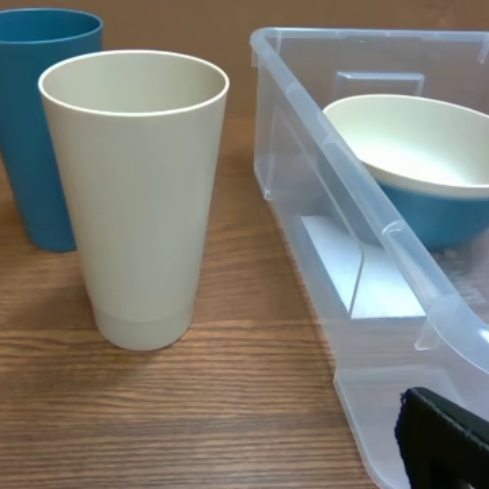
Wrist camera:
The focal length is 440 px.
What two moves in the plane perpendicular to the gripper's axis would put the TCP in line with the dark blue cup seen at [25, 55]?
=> Left by 9.4 cm, up by 6.0 cm.
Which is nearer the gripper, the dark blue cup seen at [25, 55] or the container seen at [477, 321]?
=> The container.
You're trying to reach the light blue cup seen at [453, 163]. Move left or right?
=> Right.
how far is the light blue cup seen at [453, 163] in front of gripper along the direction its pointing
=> 32.8 cm.
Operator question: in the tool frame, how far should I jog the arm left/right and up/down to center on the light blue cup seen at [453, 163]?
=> Right by 24.7 cm, down by 3.8 cm.
